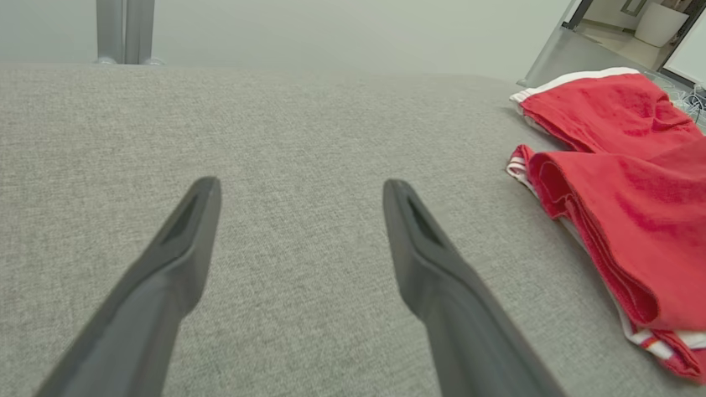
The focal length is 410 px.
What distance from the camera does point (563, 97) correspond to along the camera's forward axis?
1.427ft

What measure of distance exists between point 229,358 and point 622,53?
4.80m

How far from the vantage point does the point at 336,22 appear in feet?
2.33

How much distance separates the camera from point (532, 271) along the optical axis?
24.4cm

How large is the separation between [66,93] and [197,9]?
1.310 feet

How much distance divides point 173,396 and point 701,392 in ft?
0.83

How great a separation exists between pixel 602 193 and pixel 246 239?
0.23 meters

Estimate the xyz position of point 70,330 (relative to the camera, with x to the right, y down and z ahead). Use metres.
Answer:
(-0.094, 0.045, 0.126)

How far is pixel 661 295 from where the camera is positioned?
229 mm

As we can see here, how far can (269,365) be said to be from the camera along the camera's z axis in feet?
0.48

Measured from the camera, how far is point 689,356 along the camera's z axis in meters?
0.22

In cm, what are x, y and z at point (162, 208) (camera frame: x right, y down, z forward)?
(-8.7, 0.5, 17.8)

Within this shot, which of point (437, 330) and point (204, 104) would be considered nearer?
point (437, 330)

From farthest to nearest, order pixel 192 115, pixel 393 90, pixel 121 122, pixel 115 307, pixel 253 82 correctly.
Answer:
pixel 393 90
pixel 253 82
pixel 192 115
pixel 121 122
pixel 115 307

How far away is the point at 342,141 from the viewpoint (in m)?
0.28

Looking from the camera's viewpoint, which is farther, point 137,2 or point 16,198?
point 137,2

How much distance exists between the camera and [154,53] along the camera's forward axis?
56.9 cm

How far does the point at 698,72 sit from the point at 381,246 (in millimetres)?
4243

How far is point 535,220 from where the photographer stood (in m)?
0.29

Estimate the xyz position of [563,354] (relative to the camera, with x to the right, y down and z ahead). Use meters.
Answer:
(0.096, 0.072, 0.206)

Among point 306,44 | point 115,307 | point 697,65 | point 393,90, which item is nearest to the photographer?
point 115,307

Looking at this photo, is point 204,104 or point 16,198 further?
point 204,104

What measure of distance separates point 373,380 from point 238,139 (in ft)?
0.51
